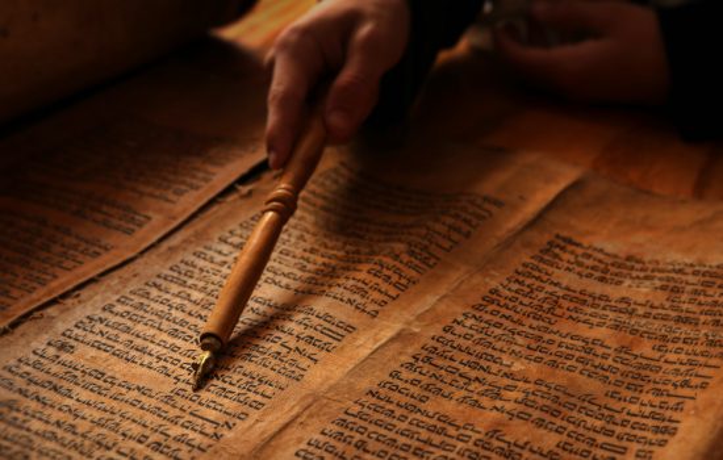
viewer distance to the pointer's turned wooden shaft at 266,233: 0.632 m
